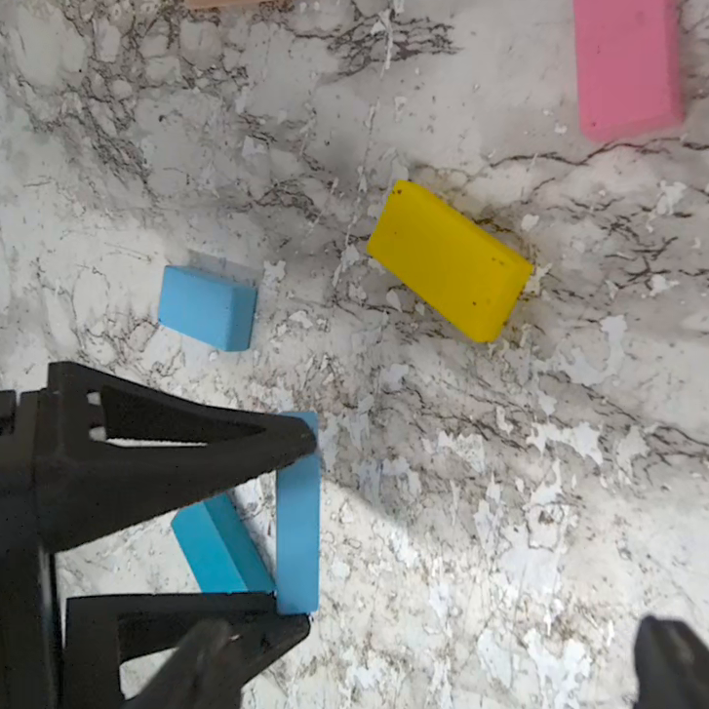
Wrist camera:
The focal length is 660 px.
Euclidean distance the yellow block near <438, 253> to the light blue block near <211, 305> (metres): 0.132
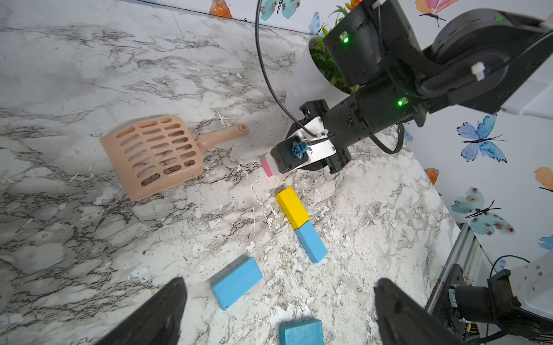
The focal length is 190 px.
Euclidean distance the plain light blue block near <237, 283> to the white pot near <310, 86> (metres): 0.309
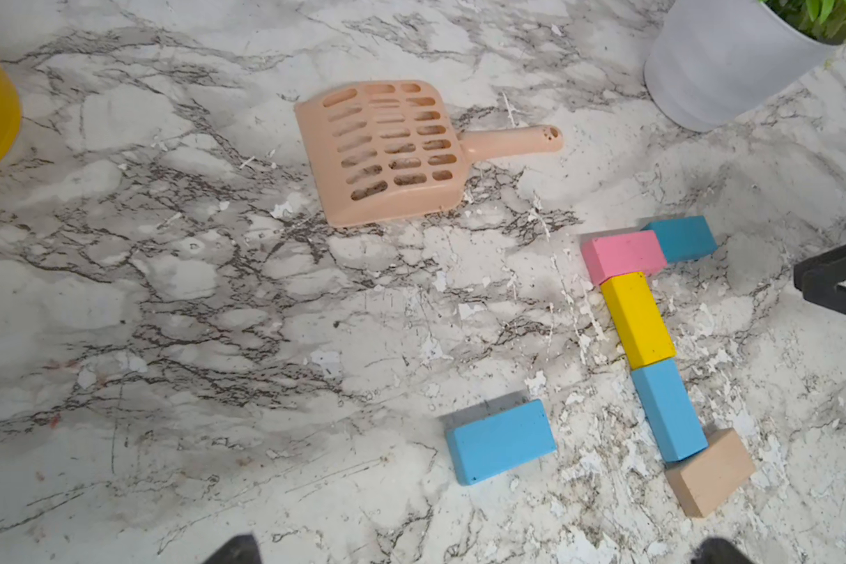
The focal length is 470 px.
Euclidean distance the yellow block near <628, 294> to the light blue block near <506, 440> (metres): 0.131
